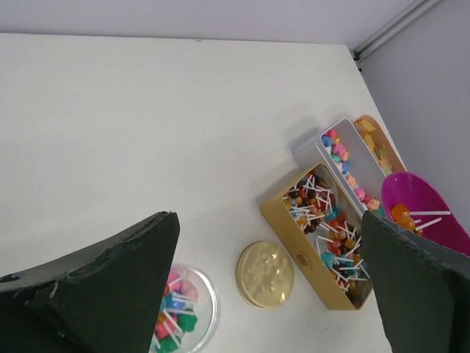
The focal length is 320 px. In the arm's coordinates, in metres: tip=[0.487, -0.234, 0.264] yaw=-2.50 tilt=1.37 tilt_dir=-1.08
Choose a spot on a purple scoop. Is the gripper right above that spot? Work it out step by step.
Purple scoop: pixel (405, 189)
Where the gripper would land: (130, 278)
Offset right in the image: about 0.155 m
Offset up in the image: about 0.062 m
Image right, in the arm's axes = (cos(yaw), sin(yaw)) = (cos(-2.50), sin(-2.50)) = (-0.801, -0.598)
Image up, in the arm's axes = (-sin(yaw), cos(yaw)) = (0.598, -0.801)
Move = offset right * image right + offset up * image up = 0.155 * (-0.801, -0.598) + 0.062 * (0.598, -0.801) = (-0.087, -0.142) m
Target = tip + move = (0.487, -0.234) + (-0.087, -0.142) = (0.400, -0.376) m
Distance to move = sqrt((-0.087)^2 + (-0.142)^2) = 0.167 m
Lined up (within 0.02 m)? 0.167 >= 0.02, so no
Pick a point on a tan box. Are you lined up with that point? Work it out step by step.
Tan box: pixel (276, 213)
Where the gripper would land: (130, 278)
Offset right in the image: about 0.161 m
Offset up in the image: about 0.095 m
Image right, in the arm's axes = (cos(yaw), sin(yaw)) = (cos(-2.50), sin(-2.50)) = (-0.801, -0.598)
Image up, in the arm's axes = (-sin(yaw), cos(yaw)) = (0.598, -0.801)
Move = offset right * image right + offset up * image up = 0.161 * (-0.801, -0.598) + 0.095 * (0.598, -0.801) = (-0.072, -0.172) m
Target = tip + move = (0.487, -0.234) + (-0.072, -0.172) = (0.415, -0.406) m
Distance to move = sqrt((-0.072)^2 + (-0.172)^2) = 0.186 m
Lined up (within 0.02 m)? 0.186 >= 0.02, so no
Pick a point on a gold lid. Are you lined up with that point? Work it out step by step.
Gold lid: pixel (265, 271)
Where the gripper would land: (130, 278)
Offset right in the image: about 0.158 m
Offset up in the image: about 0.022 m
Image right, in the arm's axes = (cos(yaw), sin(yaw)) = (cos(-2.50), sin(-2.50)) = (-0.801, -0.598)
Image up, in the arm's axes = (-sin(yaw), cos(yaw)) = (0.598, -0.801)
Move = offset right * image right + offset up * image up = 0.158 * (-0.801, -0.598) + 0.022 * (0.598, -0.801) = (-0.113, -0.112) m
Target = tip + move = (0.487, -0.234) + (-0.113, -0.112) = (0.374, -0.346) m
Distance to move = sqrt((-0.113)^2 + (-0.112)^2) = 0.159 m
Lined up (within 0.02 m)? 0.159 >= 0.02, so no
